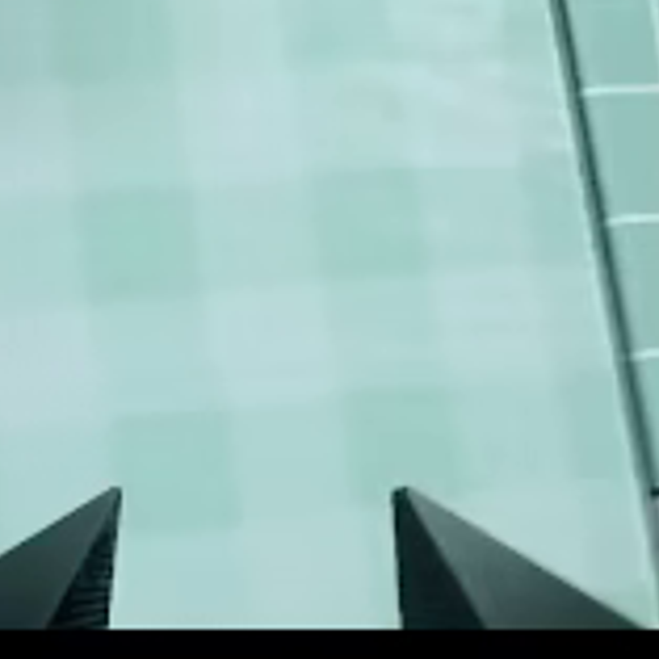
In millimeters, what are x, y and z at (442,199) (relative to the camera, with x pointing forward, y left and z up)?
(357, -41, 48)

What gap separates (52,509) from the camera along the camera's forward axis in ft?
1.016

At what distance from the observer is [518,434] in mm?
350

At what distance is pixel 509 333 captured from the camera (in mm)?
355

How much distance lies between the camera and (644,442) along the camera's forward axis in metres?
0.362

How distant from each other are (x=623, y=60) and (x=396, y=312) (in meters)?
0.137

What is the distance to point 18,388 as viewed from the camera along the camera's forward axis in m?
0.312

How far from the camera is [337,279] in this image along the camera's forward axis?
344 millimetres

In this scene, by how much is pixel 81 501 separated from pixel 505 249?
176 millimetres

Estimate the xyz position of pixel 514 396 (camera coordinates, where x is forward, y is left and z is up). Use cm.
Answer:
(35.2, -6.6, -2.4)

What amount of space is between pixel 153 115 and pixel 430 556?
0.219m

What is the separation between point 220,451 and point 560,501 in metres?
0.123

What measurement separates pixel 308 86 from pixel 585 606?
0.251 meters

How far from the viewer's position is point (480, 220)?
0.359 metres

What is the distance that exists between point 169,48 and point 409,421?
159 millimetres

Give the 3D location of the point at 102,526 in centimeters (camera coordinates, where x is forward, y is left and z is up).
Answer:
(17.1, 4.1, -3.6)

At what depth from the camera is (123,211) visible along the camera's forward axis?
330 mm

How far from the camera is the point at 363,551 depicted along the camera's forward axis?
0.330 metres
